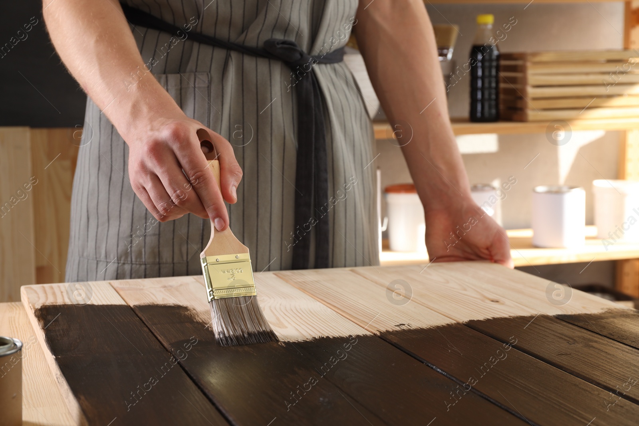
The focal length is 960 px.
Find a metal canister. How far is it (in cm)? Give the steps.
Location: (558, 216)
Opposite edges: (558, 185), (560, 247)
Size in pixels = √((560 − 558)² + (247 − 185)²) = 62 px
True size ≈ 11.6 cm
Depth = focal length × true size / size in pixels = 960 × 11.6 / 62 = 179.6 cm
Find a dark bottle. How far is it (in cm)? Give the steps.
Location: (484, 73)
Opposite edges: (484, 14), (484, 121)
Size in pixels = 121 − 14 = 107 px
True size ≈ 19.9 cm
Depth = focal length × true size / size in pixels = 960 × 19.9 / 107 = 178.5 cm
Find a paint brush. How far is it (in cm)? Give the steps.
Location: (231, 282)
Opposite edges: (200, 132), (244, 343)
Size in pixels = √((244 − 200)² + (343 − 132)²) = 216 px
True size ≈ 22.7 cm
Depth = focal length × true size / size in pixels = 960 × 22.7 / 216 = 100.9 cm
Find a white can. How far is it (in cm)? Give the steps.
Location: (405, 218)
Opposite edges: (399, 185), (411, 251)
Size in pixels = √((411 − 399)² + (251 − 185)²) = 67 px
True size ≈ 12.6 cm
Depth = focal length × true size / size in pixels = 960 × 12.6 / 67 = 180.5 cm
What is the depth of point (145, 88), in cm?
106.1
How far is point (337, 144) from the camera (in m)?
1.238
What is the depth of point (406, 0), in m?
1.317
